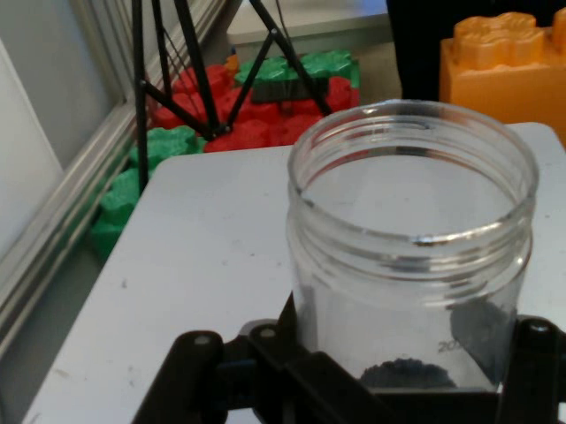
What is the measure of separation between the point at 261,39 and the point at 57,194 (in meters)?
0.66

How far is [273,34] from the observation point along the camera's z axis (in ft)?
2.95

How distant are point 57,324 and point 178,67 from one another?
0.70 m

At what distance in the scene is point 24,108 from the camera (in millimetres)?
843

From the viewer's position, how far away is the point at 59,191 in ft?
2.81

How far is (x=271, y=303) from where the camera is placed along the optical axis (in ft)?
1.90

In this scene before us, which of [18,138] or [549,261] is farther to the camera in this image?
[18,138]

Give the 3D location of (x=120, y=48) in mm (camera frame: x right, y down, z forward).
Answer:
(-325, -331, 1083)

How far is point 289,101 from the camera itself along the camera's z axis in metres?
1.07

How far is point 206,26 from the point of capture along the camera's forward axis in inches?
62.09

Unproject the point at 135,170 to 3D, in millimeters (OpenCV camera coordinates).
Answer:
(-258, -73, 945)

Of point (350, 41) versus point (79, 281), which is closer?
point (79, 281)

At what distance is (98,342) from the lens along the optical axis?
0.57m

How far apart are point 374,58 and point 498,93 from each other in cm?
162.6

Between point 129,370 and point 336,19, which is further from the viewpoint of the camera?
point 336,19

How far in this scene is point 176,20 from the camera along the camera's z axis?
147.9 cm

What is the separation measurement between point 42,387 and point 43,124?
1.645ft
